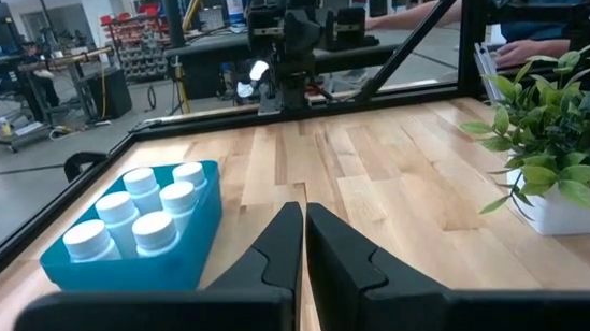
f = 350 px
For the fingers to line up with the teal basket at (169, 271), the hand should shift 99 millimeters left.
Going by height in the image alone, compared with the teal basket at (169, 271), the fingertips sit higher.
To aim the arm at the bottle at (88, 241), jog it 168 millimeters left and 114 millimeters down.
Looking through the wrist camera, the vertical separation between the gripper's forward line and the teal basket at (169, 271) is 138 millimeters down.
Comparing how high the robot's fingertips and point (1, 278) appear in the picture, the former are higher.
